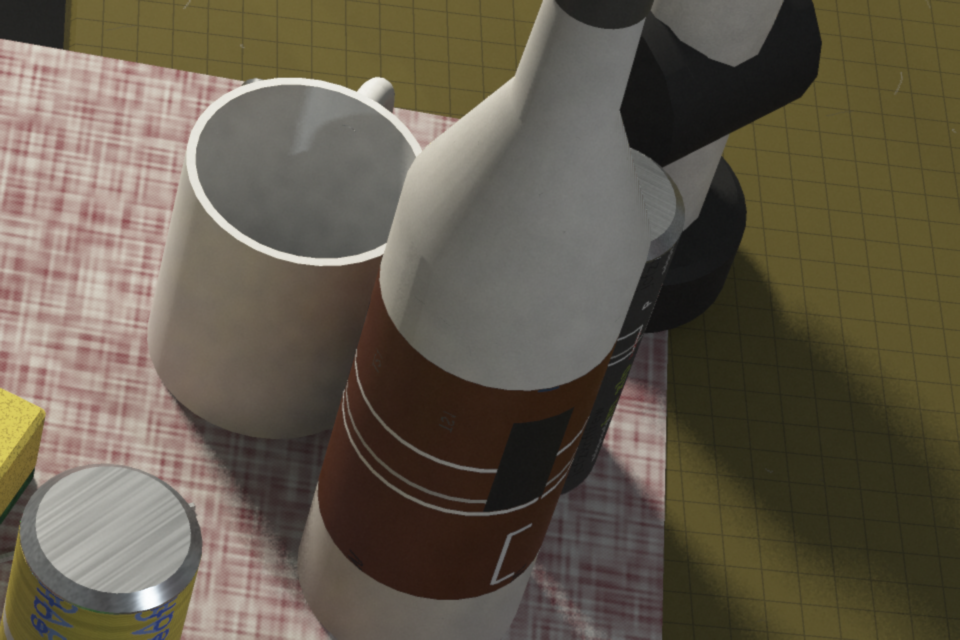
| the mug seen at column 255, row 301 depth | 4.2 ft. |
| point column 378, row 322 depth | 3.9 ft. |
| point column 206, row 397 depth | 4.3 ft. |
